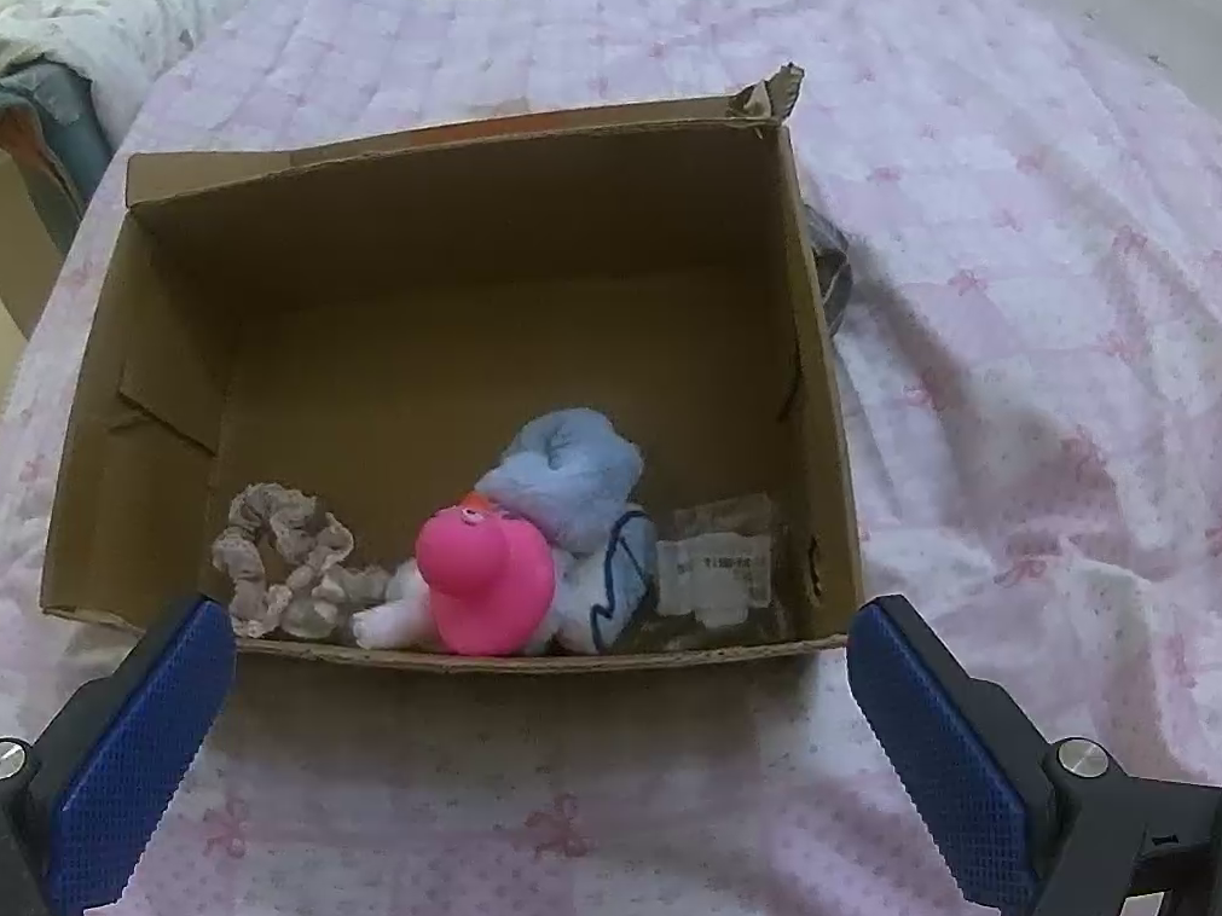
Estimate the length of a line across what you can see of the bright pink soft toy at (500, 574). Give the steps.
Physical span ≈ 4.0 cm
Edges: (429, 595), (552, 560)
Span in pixels = √((552 − 429)² + (595 − 560)²) = 128 px
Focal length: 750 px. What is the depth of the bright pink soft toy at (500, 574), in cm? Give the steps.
Depth = focal length × physical span / span in pixels = 750 × 4.0 / 128 = 23.4 cm
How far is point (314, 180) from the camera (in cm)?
28.2
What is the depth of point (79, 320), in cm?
48.1
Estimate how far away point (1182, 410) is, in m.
0.27
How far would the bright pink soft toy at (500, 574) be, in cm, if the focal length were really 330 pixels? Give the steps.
Depth = focal length × physical span / span in pixels = 330 × 4.0 / 128 = 10.3 cm
